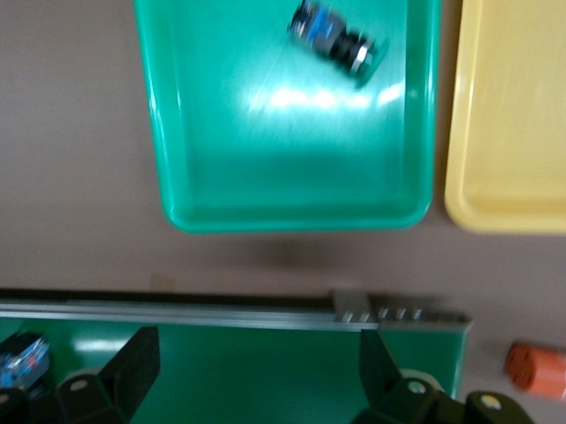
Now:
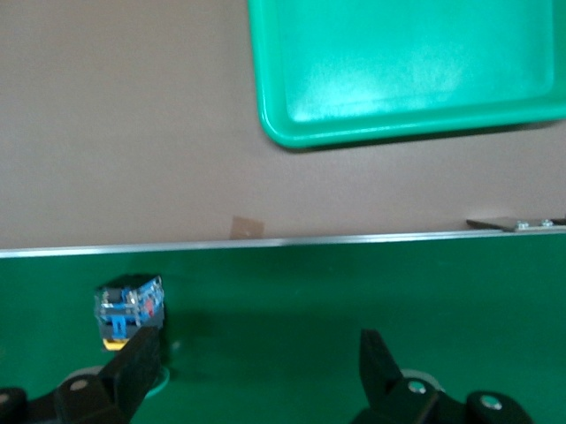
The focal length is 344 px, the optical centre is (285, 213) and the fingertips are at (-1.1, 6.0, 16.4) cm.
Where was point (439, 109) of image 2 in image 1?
[312, 206]
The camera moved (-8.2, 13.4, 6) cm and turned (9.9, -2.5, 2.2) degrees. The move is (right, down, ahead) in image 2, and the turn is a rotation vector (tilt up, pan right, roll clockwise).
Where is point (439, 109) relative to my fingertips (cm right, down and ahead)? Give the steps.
Match in image 1: (312, 206)
Lens distortion: small
Corrected for the turn = (312, 206) rotated by (-9.9, 2.5, -2.2) degrees = (328, 265)
Parallax in y = 265 − 109 = 156 px
Pixels from centre = 265 − 213 = 52 px
Depth = (focal length × move down − pixels from centre × move ahead) ÷ parallax = (344 × 13.4 − 52 × 6) ÷ 156 = (4609.6 − 312) ÷ 156 = 4297.6 ÷ 156 = 27.5 cm
Right of the camera ≈ 12.6 cm
Down from the camera ≈ -8.5 cm
From the fingertips = (right, down, depth) − fingertips = (12.6, -8.5, 27.5) − (-1.1, 6.0, 16.4) = (13.7, -14.5, 11.1) cm
Between the fingers? no
